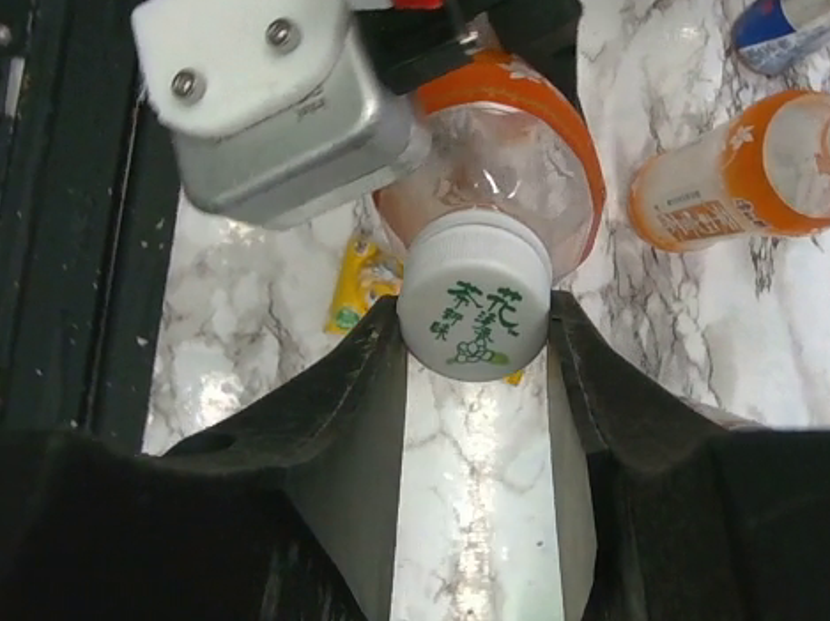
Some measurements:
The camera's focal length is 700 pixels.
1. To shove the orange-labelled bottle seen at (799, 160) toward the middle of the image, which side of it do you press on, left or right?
right
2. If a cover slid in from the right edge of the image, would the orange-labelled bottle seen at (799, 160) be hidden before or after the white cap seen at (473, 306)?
before
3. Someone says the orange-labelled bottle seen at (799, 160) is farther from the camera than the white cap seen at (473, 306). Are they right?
yes
